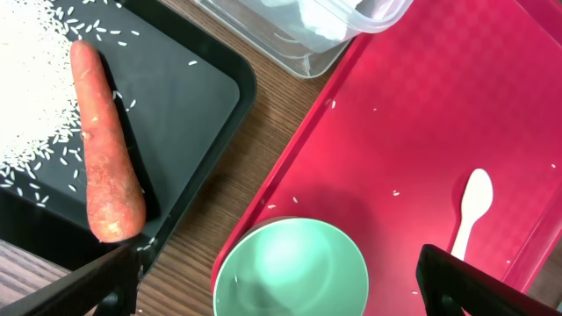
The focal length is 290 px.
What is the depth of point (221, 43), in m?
0.199
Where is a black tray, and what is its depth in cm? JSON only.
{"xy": [194, 97], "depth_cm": 23.5}
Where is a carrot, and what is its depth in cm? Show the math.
Location: (116, 200)
Edges: (99, 57), (119, 241)
Apparent size = √((119 - 99)² + (241 - 57)²) = 185 px
Actual size ≈ 13.8 cm
Depth = focal length · actual size / apparent size = 290 · 13.8 / 185 = 21.6 cm
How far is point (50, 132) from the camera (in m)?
0.218
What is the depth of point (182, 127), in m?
0.235
